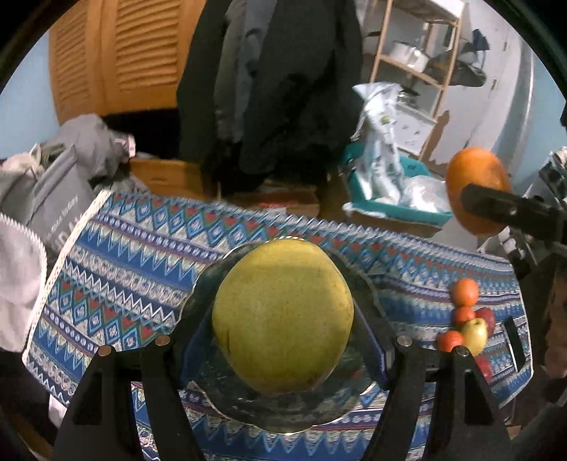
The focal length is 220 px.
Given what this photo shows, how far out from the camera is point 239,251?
0.282 meters

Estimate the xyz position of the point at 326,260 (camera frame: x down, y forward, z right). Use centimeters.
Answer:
(1.0, 9.9, 2.1)

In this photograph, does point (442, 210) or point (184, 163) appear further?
point (184, 163)

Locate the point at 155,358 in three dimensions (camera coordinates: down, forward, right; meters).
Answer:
(0.042, 0.059, -0.044)

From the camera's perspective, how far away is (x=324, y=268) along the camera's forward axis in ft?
0.305

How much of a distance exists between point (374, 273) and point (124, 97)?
0.844 m

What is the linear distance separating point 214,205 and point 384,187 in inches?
17.35

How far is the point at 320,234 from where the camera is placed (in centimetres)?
35.5

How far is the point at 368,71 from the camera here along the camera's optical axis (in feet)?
1.675

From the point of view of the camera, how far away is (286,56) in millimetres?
320

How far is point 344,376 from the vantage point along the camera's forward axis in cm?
23.1

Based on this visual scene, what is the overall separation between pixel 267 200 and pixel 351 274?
543 millimetres

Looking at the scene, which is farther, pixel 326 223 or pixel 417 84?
pixel 417 84

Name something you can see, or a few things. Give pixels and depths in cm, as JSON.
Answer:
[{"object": "cloth", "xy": [123, 266], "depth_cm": 27.7}, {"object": "pear", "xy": [282, 316], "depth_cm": 7.5}, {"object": "plate", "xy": [247, 408], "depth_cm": 19.6}]

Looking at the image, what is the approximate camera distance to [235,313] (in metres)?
0.078

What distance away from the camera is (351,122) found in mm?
474

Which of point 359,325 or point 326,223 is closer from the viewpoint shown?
point 359,325

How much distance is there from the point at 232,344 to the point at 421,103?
1193 millimetres
